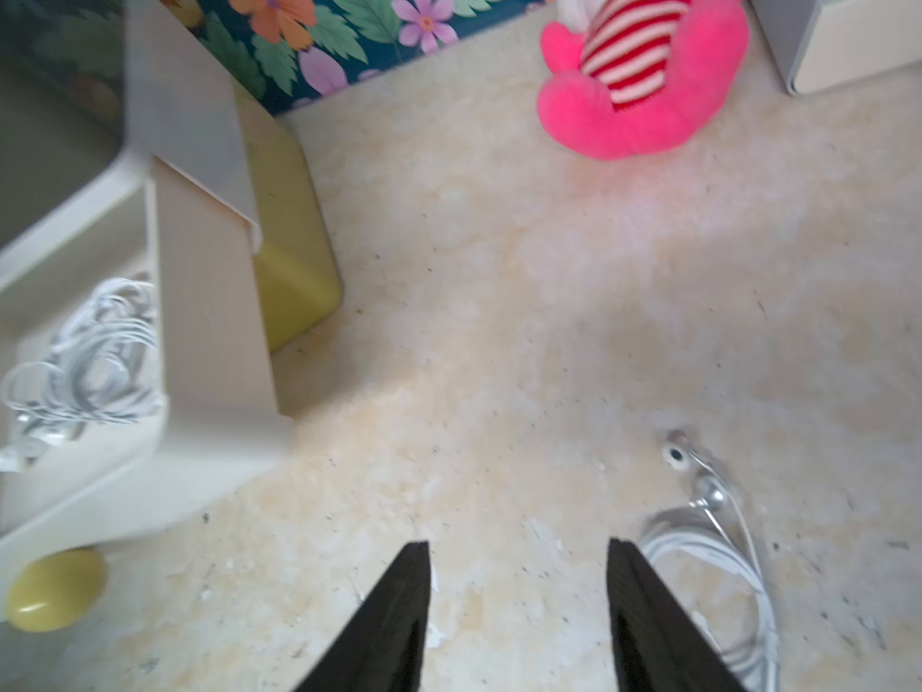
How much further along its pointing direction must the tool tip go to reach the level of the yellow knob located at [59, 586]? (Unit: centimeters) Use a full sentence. Moving straight along its axis, the tool tip reaches the level of the yellow knob located at [59, 586] after 3.7 cm.
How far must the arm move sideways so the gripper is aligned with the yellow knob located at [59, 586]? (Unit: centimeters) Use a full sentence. The horizontal offset in the image from the tool tip to the yellow knob located at [59, 586] is 18.2 cm to the left.
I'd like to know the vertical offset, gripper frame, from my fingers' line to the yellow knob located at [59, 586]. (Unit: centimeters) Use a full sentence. Aligning the fingers with the yellow knob located at [59, 586], as seen in the wrist camera, takes a vertical move of 6.6 cm down.
